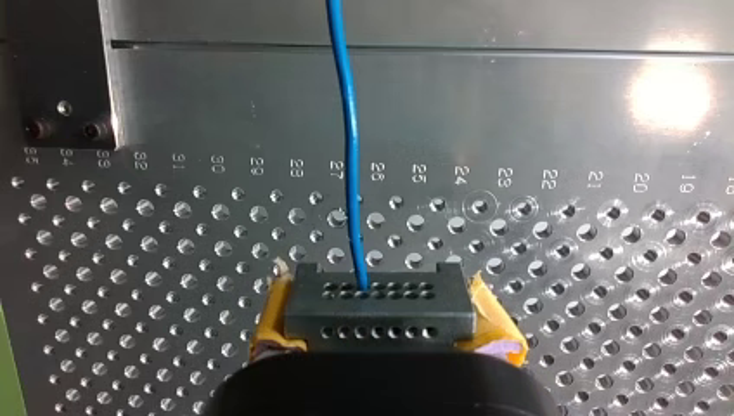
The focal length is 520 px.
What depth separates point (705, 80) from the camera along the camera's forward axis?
0.22 metres

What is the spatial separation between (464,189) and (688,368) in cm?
14.6

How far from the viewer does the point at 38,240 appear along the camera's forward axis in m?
0.29

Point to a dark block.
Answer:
(381, 304)

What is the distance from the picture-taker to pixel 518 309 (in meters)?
0.26

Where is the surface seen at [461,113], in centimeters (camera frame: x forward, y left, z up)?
(23.8, -4.2, 5.0)

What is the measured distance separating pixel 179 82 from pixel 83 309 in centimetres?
14.3

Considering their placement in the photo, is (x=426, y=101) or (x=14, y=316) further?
(x=14, y=316)

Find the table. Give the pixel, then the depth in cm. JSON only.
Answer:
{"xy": [563, 260], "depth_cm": 25.4}

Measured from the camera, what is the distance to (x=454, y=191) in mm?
250

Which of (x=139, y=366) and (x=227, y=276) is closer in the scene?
(x=227, y=276)

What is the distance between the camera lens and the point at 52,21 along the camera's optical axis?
0.803 feet

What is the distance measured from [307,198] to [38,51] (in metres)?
0.14

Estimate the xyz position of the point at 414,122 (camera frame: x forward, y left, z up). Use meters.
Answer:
(0.242, -0.021, 0.047)

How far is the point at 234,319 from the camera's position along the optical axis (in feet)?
0.94

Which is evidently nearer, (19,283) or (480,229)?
(480,229)

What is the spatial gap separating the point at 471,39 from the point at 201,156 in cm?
14.0

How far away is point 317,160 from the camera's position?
253 millimetres

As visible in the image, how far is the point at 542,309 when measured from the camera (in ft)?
0.86
